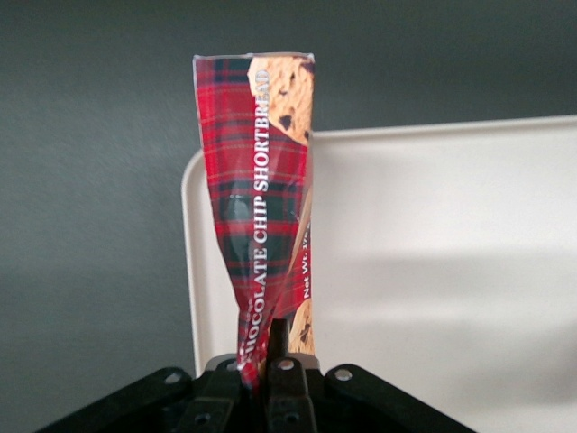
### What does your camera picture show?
It shows a red plaid shortbread package held in a black gripper, with a pale tray on a dark surface behind it.

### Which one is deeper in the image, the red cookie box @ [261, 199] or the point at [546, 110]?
point at [546, 110]

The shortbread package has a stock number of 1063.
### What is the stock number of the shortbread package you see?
The shortbread package's stock number is 1063.

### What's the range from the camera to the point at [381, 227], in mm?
242

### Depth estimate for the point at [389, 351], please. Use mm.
243

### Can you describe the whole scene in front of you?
A black gripper at the bottom of the view is holding a red tartan package of chocolate chip shortbread with cookies pictured on it. Behind it is an off-white tray with rounded corners. The tray sits against a plain dark grey-green surface.

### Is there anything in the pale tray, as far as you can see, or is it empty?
The visible part looks empty.

